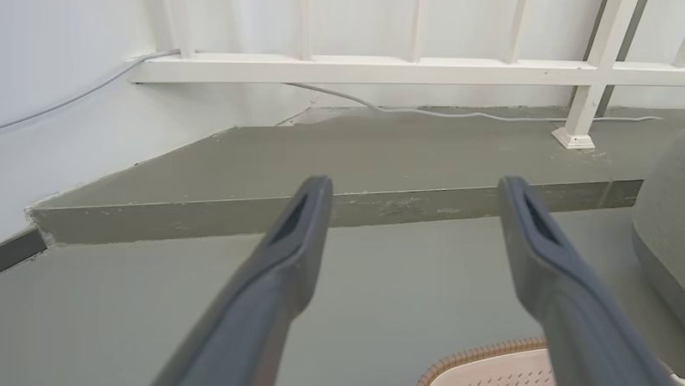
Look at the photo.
Report the depth value at the surface at (676, 226).
A. 12.2 centimeters
B. 52.5 centimeters
C. 25.3 centimeters
D. 108.7 centimeters
B. 52.5 centimeters

How far is the surface at (34, 295) from me, looking through this camera?
A. 65.4 centimeters
B. 128.7 centimeters
C. 16.9 centimeters
D. 33.2 centimeters
A. 65.4 centimeters

If I'm looking through this camera, how far away is the surface at (318, 354)?
A. 57.5 centimeters
B. 34.6 centimeters
A. 57.5 centimeters

Distance between the surface at (637, 21) and the surface at (538, 356) please
A. 130.9 centimeters
B. 88.9 centimeters
B. 88.9 centimeters

From this vantage point, how far off is the surface at (637, 21)?
A. 60.4 centimeters
B. 88.6 centimeters
C. 41.2 centimeters
B. 88.6 centimeters

